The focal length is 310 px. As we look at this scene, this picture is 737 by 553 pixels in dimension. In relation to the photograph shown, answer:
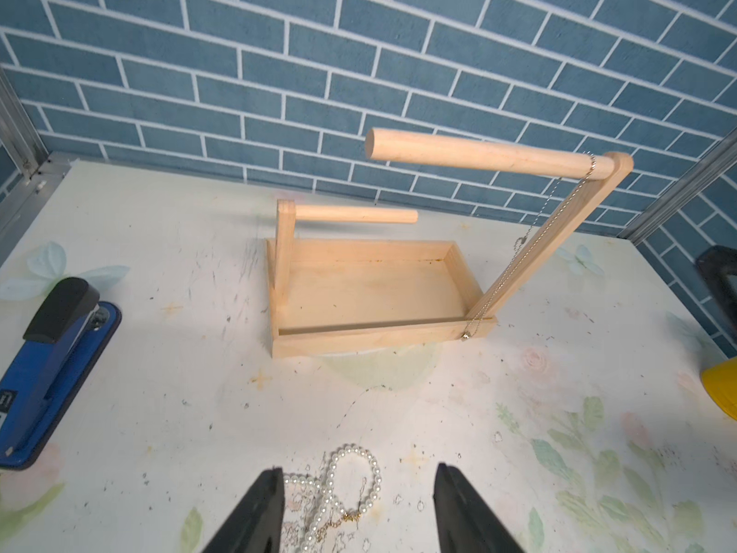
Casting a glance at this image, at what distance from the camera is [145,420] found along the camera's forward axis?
278 mm

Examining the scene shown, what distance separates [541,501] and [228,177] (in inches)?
23.90

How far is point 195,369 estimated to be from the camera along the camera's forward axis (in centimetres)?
31.8

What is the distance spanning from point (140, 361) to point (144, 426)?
65 mm

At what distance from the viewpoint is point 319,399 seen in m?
0.333

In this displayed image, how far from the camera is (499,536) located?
6.2 centimetres

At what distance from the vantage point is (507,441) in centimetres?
36.1

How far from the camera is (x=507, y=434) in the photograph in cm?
36.7

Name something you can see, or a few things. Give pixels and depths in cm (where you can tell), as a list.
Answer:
- blue stapler (46,364): 25.0 cm
- pearl necklace (352,448)
- table (166,267): 38.7 cm

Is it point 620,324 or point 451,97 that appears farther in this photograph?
point 620,324

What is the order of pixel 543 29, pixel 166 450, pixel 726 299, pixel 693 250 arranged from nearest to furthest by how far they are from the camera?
pixel 726 299 → pixel 166 450 → pixel 543 29 → pixel 693 250

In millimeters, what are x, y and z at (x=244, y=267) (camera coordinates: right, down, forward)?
(-170, -9, 417)

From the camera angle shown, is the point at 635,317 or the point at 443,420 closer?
the point at 443,420

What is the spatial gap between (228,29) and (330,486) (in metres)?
0.497

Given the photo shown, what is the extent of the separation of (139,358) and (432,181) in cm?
53.3

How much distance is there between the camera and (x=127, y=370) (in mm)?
300

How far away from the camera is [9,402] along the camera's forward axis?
234 millimetres

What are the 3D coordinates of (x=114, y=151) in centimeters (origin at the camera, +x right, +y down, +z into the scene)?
(-38.0, -17.3, 45.9)
